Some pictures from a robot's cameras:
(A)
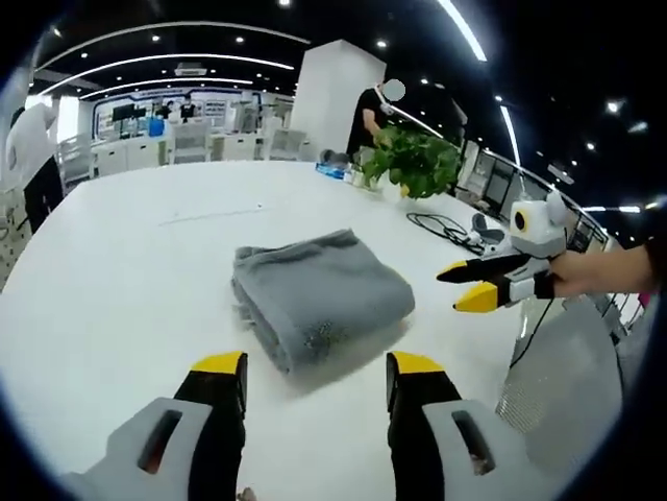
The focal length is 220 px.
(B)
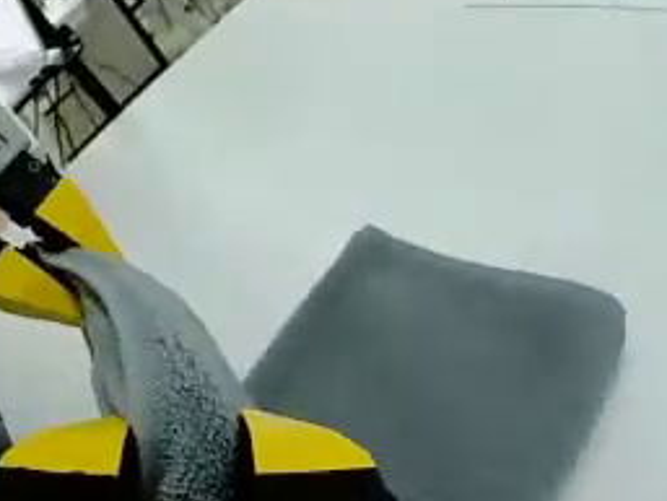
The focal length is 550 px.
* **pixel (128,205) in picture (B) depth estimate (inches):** 22.0
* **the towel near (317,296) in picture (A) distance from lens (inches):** 8.7
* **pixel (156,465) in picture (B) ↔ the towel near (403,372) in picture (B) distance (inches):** 8.8
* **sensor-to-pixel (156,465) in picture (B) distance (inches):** 3.7
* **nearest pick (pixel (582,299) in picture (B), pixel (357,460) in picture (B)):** pixel (357,460) in picture (B)
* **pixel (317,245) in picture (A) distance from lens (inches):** 11.7
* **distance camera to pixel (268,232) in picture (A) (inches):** 16.2
